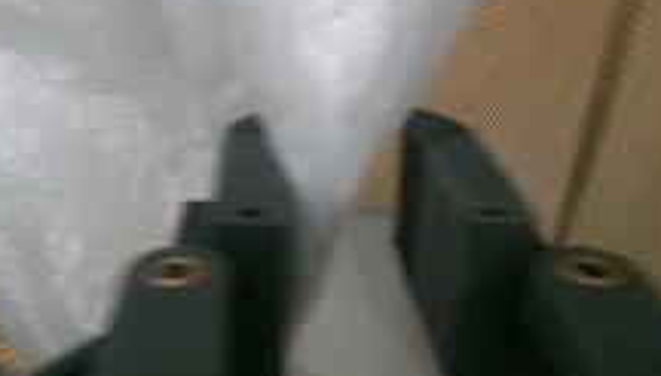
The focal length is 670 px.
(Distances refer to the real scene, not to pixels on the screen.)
distance from pixel [491, 270] to pixel [570, 13]? 18.4 inches
distance from pixel [552, 90] to pixel [546, 41]? 1.8 inches
distance from pixel [530, 44] to pixel [558, 188]? 4.7 inches
the depth at pixel [570, 13]? 19.5 inches
Let me know whether pixel [558, 188] is farther from the camera than 10 inches. Reply YES or NO. YES
